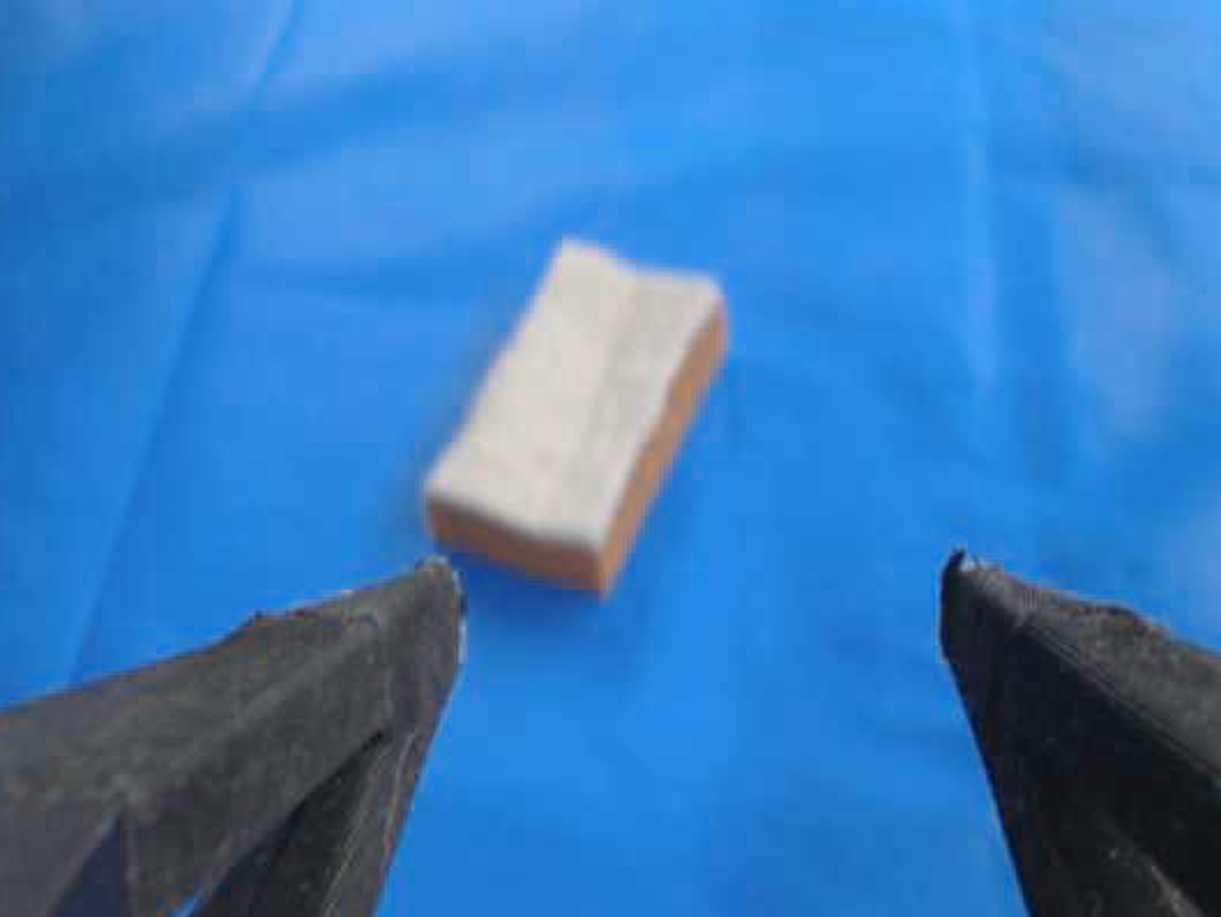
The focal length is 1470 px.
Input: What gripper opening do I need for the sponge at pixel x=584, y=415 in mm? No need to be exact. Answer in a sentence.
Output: I'd estimate 63 millimeters.
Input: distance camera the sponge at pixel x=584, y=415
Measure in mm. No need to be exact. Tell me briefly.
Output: 440 millimeters.
